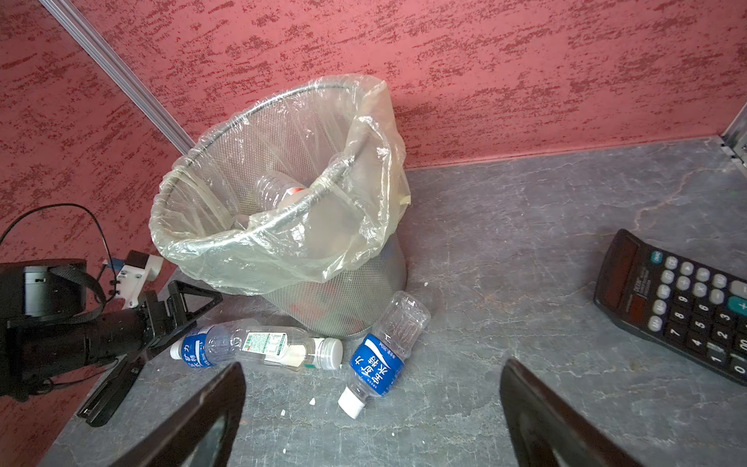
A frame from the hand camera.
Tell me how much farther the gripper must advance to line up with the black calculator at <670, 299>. 6.9 inches
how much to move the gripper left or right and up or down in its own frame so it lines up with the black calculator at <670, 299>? right 14.1 inches / down 4.8 inches
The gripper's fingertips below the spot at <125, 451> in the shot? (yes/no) no
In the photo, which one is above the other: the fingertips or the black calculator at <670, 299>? the black calculator at <670, 299>
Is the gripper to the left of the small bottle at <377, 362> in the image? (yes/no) yes
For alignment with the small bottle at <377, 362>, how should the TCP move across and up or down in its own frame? right 0.5 inches / down 8.1 inches
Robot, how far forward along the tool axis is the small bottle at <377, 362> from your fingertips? 6.4 inches
